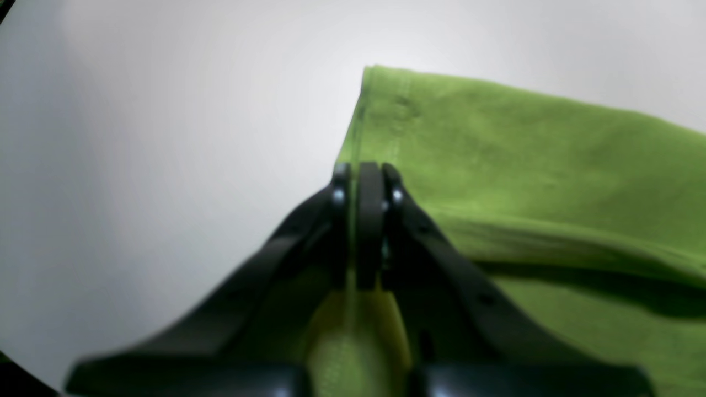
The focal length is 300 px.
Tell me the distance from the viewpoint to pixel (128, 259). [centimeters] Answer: Depth: 15.0 centimeters.
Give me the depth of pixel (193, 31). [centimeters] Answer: Depth: 18.8 centimeters.
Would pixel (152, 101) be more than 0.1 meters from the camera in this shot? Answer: Yep
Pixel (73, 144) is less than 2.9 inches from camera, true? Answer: Nope
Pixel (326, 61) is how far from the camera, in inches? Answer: Pixel (326, 61) sits about 6.9 inches away.
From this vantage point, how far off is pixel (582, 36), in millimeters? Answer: Approximately 170 millimeters.
